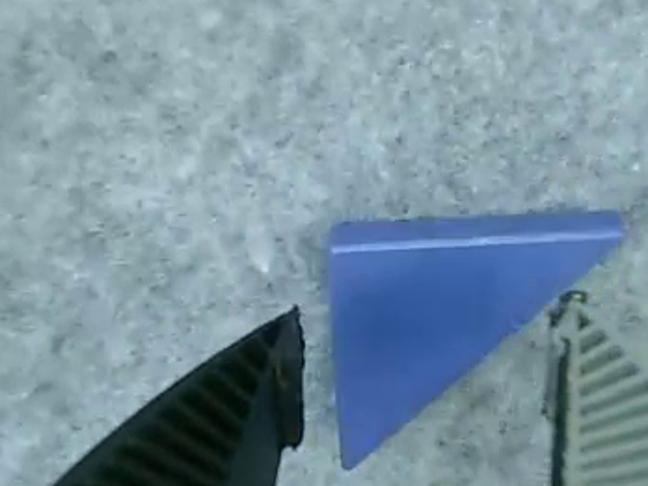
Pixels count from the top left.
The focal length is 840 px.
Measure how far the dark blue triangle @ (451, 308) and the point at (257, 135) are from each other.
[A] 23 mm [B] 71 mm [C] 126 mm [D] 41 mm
[D] 41 mm

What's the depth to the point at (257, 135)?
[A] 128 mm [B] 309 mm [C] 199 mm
[A] 128 mm

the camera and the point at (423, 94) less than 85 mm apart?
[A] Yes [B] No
[B] No

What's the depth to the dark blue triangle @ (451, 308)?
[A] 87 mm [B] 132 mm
[B] 132 mm

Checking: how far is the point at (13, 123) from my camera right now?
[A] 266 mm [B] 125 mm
[B] 125 mm

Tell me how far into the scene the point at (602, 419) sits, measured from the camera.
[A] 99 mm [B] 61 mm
[A] 99 mm

